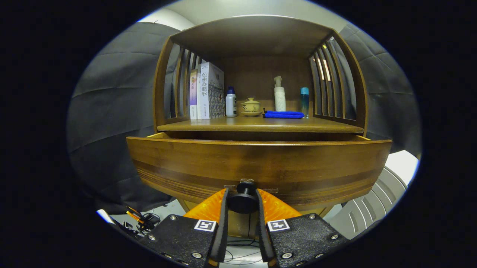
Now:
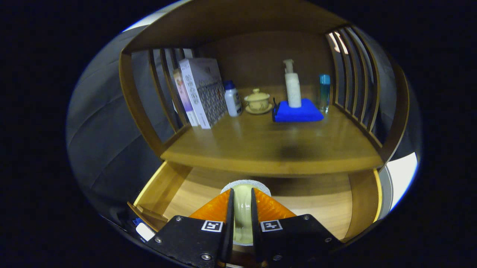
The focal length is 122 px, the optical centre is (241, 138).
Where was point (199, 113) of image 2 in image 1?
[204, 104]
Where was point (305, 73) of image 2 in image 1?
[290, 92]
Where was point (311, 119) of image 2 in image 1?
[294, 116]
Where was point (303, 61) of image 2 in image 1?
[289, 82]
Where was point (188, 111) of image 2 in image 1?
[192, 105]
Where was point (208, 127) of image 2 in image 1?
[207, 117]
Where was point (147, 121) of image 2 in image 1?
[162, 93]
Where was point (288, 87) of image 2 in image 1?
[276, 97]
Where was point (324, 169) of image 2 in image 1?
[311, 127]
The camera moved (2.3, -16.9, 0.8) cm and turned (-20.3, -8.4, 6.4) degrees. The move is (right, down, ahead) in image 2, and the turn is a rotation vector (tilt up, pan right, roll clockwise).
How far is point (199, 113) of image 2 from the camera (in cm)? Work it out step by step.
In image 1: (204, 104)
Lens distortion: too large to triangulate
Estimated depth ≈ 33.3 cm
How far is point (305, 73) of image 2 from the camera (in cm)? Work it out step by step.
In image 1: (290, 92)
Lens distortion: too large to triangulate
Estimated depth ≈ 34.2 cm
